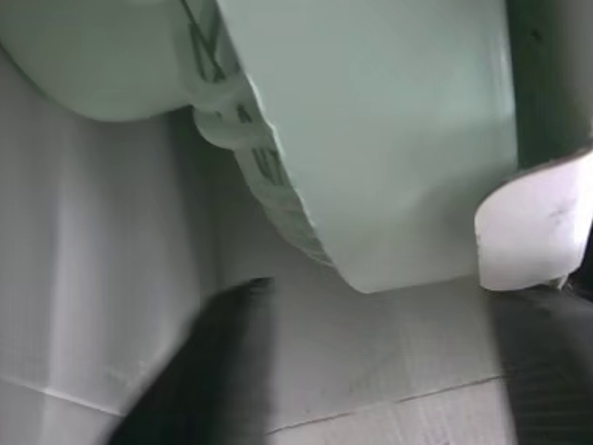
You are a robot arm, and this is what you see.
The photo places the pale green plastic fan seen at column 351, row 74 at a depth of 6.6 cm.
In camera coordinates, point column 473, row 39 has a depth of 6.3 cm.
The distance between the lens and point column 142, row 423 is 6.8 cm.
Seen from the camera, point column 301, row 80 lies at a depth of 6.6 cm.
